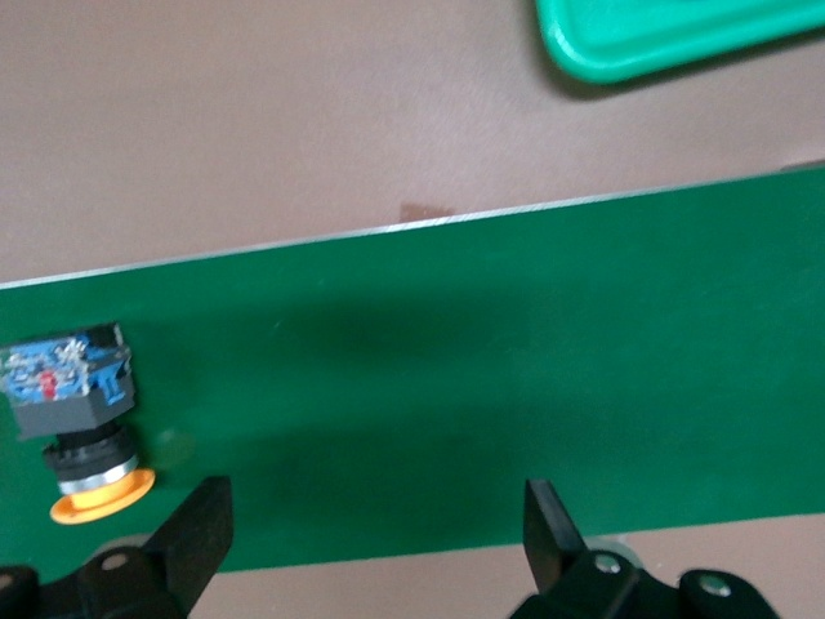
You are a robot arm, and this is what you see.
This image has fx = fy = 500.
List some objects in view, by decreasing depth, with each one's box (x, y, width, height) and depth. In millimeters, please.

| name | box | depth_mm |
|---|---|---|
| green plastic tray | [538, 0, 287, 83] | 246 |
| green board | [0, 170, 825, 408] | 208 |

